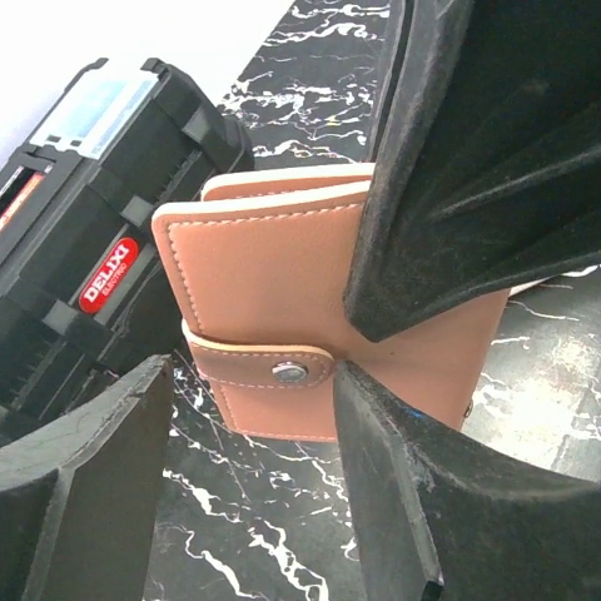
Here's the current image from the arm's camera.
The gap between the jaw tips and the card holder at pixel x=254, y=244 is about 4 centimetres.
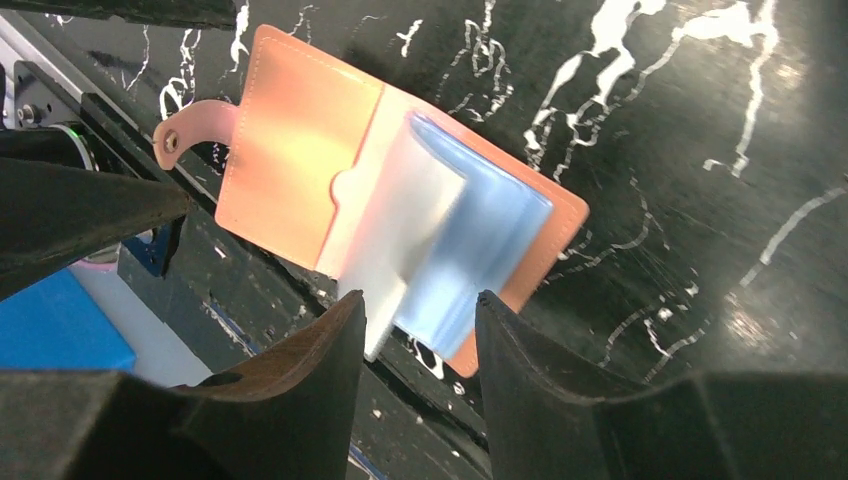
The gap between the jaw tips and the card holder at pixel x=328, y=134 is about 9 centimetres.
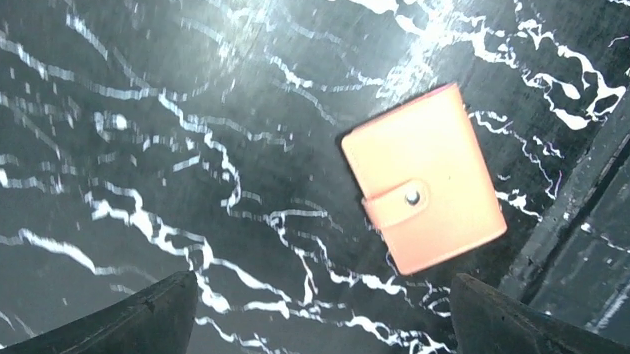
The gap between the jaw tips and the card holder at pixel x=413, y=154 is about 15 centimetres.
